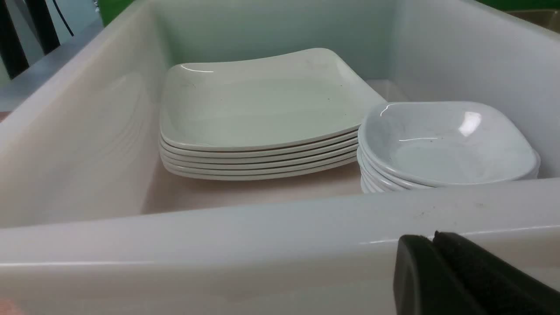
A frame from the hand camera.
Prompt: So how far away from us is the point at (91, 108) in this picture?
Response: Measured from the camera, the point at (91, 108) is 12.3 inches away.

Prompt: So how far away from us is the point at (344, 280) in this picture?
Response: Measured from the camera, the point at (344, 280) is 5.4 inches away.

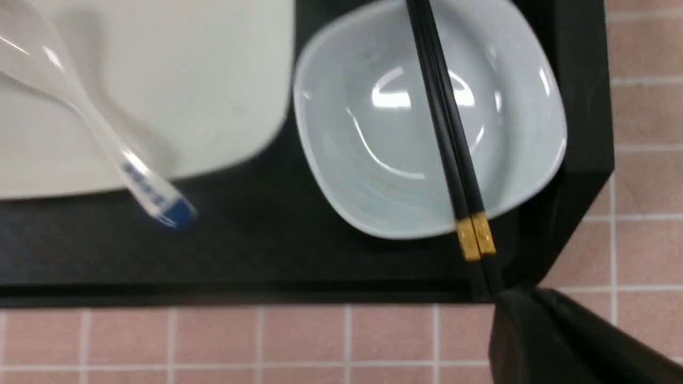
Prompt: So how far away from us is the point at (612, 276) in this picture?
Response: Measured from the camera, the point at (612, 276) is 10.5 inches away.

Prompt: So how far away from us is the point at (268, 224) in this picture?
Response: Measured from the camera, the point at (268, 224) is 10.9 inches away.

